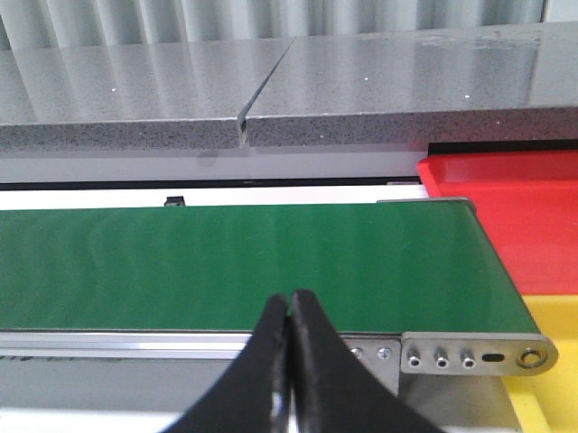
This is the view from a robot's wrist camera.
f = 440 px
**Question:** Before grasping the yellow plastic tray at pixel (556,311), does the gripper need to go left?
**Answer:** No

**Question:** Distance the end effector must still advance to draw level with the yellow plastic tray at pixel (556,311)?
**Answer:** The yellow plastic tray at pixel (556,311) is 0.175 metres ahead.

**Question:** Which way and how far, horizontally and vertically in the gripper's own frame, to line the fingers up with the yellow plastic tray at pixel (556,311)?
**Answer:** Aligning the claw with the yellow plastic tray at pixel (556,311) in gripper coordinates takes 0.187 metres to the right and 0.111 metres down.

